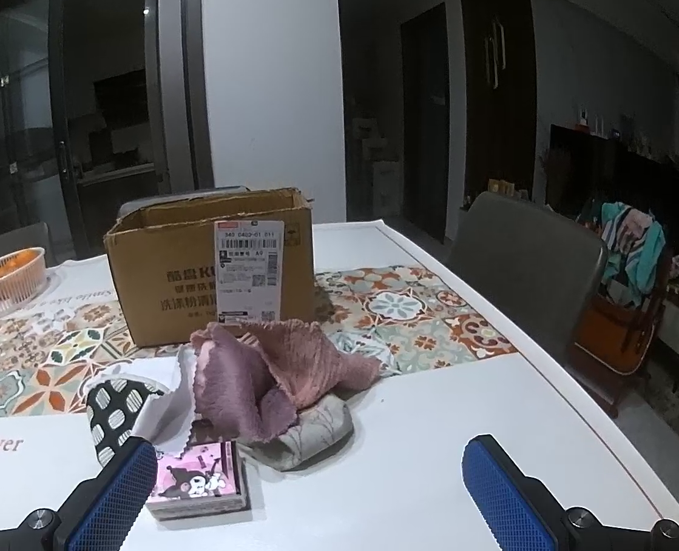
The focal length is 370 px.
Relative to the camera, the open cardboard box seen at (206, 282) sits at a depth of 395 mm.
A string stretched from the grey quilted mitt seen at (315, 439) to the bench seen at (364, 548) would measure 91 mm.
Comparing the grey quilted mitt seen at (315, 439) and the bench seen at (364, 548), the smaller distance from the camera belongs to the bench.
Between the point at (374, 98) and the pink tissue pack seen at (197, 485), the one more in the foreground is the pink tissue pack seen at (197, 485).
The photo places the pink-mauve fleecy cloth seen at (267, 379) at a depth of 299 mm.
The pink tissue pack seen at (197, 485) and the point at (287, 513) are 67 mm apart.
